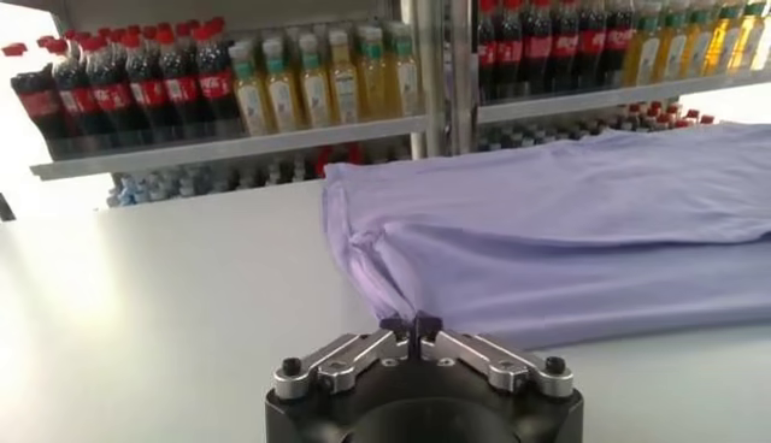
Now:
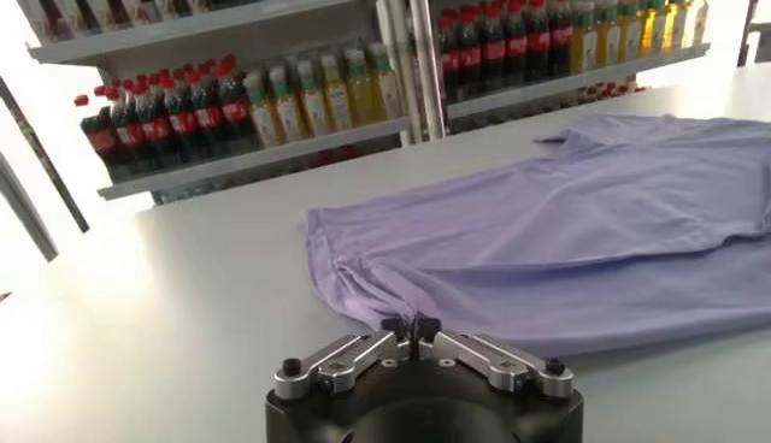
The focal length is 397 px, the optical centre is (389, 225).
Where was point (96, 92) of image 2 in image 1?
[39, 42]
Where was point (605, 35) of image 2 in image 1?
[668, 44]
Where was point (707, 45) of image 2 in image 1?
out of view
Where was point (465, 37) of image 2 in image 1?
[506, 27]
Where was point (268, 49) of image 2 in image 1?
[265, 17]
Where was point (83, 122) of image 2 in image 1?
[16, 78]
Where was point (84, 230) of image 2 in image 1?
[7, 219]
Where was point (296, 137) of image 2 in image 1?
[290, 127]
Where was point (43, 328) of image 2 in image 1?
out of view
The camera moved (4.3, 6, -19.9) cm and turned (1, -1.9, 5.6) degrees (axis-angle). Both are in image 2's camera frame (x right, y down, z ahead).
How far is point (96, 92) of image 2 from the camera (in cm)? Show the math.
In image 1: (39, 42)
Lens distortion: small
Corrected for the turn = (39, 42) rotated by (-1, 1.9, -5.6) degrees = (49, 88)
Shift in x = 49 - 96 = -47 px
Pixels from centre = 49 - 389 = -340 px
Depth = (focal length * move right - pixels from centre * move ahead) / shift = (397 * 4.3 - (-340) * (-19.9)) / (-47) = (1707.1 - 6766) / (-47) = -5058.9 / (-47) = 107.6 cm
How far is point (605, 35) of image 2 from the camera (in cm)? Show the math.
In image 1: (668, 44)
Lens distortion: small
Corrected for the turn = (668, 44) rotated by (-1, 1.9, -5.6) degrees = (666, 21)
Shift in x = 666 - 605 = 61 px
Pixels from centre = 666 - 389 = 277 px
Depth = (focal length * move right - pixels from centre * move ahead) / shift = (397 * 4.3 - 277 * (-19.9)) / 61 = (1707.1 - (-5512.3)) / 61 = 7219.4 / 61 = 118.4 cm
